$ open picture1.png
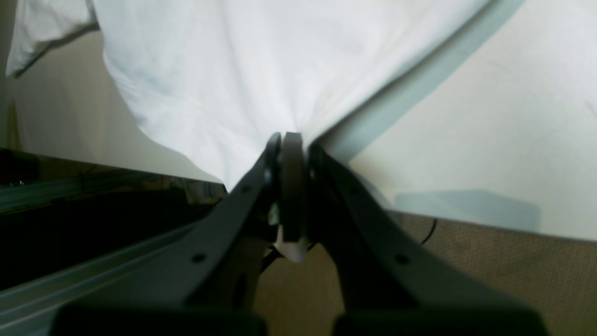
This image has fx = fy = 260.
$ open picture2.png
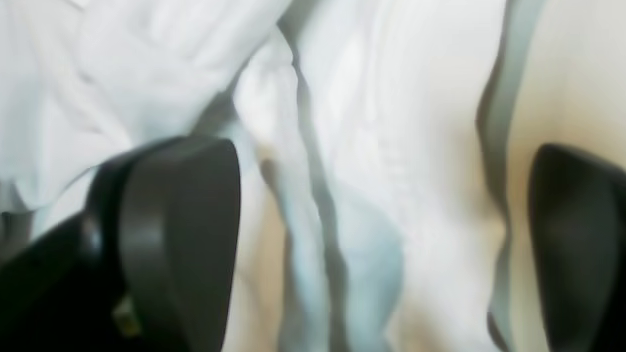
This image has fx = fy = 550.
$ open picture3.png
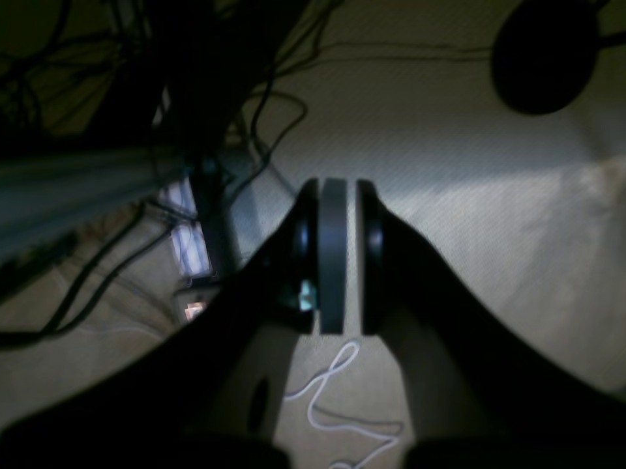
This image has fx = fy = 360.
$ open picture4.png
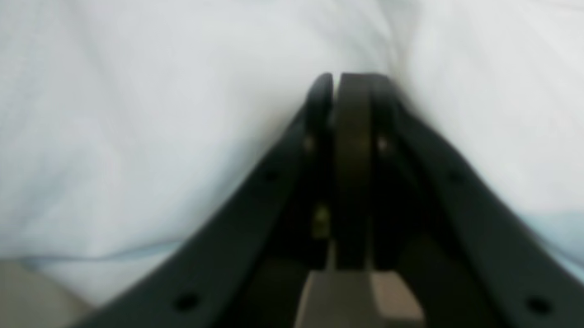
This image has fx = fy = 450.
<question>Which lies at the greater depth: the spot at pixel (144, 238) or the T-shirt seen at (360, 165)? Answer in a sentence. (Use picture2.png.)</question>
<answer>Of the spot at pixel (144, 238) and the T-shirt seen at (360, 165), the camera is farther from the T-shirt seen at (360, 165).</answer>
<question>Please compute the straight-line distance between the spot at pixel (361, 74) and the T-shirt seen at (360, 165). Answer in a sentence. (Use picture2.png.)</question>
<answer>The actual distance between the spot at pixel (361, 74) and the T-shirt seen at (360, 165) is close to 2.3 centimetres.</answer>
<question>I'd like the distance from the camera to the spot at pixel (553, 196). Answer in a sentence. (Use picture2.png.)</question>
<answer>The range from the camera to the spot at pixel (553, 196) is 9.0 centimetres.</answer>
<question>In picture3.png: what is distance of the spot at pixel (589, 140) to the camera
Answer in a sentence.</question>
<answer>In camera coordinates, the spot at pixel (589, 140) has a depth of 76.1 centimetres.</answer>
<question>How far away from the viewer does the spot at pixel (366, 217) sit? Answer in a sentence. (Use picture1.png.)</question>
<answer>The spot at pixel (366, 217) has a depth from the camera of 7.2 centimetres.</answer>
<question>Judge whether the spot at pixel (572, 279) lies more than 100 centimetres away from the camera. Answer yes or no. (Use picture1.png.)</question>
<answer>No.</answer>
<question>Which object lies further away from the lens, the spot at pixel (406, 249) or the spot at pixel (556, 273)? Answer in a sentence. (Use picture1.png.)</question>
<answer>Between the spot at pixel (556, 273) and the spot at pixel (406, 249), the one that lies farther from the camera is the spot at pixel (556, 273).</answer>
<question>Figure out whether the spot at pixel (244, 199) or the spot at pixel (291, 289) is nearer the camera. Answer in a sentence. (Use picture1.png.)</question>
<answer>From the camera's viewpoint, the closer of the spot at pixel (291, 289) and the spot at pixel (244, 199) is the spot at pixel (244, 199).</answer>
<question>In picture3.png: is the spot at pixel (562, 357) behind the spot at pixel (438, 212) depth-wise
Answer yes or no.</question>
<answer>Yes.</answer>
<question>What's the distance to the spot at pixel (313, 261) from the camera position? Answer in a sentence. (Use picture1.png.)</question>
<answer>The estimated depth of the spot at pixel (313, 261) from the camera is 103.1 centimetres.</answer>
